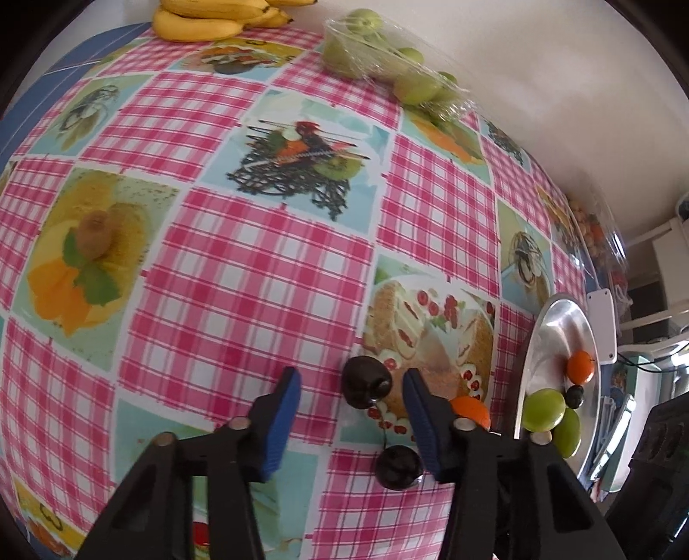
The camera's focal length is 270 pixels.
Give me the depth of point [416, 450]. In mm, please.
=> 148 millimeters
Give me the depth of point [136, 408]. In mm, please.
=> 97 millimeters
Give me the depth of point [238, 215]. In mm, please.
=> 141 millimeters
